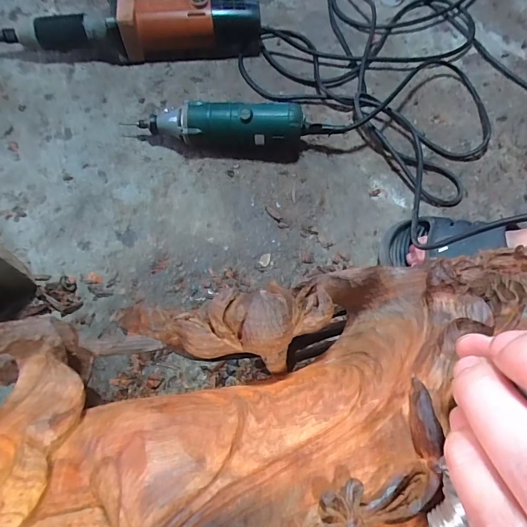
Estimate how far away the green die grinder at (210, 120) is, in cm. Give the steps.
Edges: (136, 122), (304, 124)
Actual size: about 21.7 cm
Apparent size = sqrt((304 - 136)^2 + (124 - 122)^2) = 168 px
Focal length: about 380 px
Depth = focal length * actual size / apparent size = 380 * 21.7 / 168 = 49.1 cm
